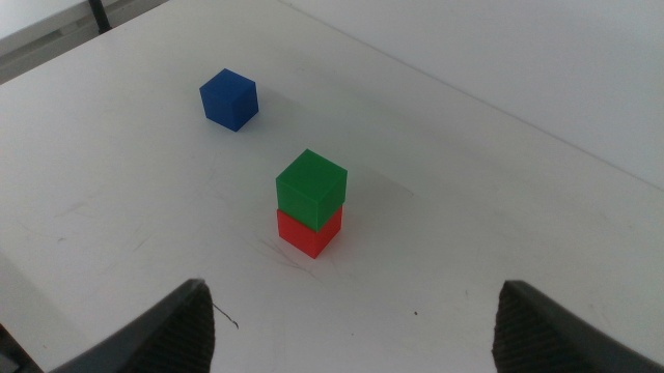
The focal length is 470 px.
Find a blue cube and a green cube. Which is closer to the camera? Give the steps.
Blue cube: pixel (229, 96), depth ≈ 59.4 cm
Green cube: pixel (312, 179), depth ≈ 44.8 cm
Comparison: 44.8 < 59.4
Closer to the camera: green cube
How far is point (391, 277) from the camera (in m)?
0.510
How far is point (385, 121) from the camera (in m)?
0.660
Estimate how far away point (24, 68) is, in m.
0.774
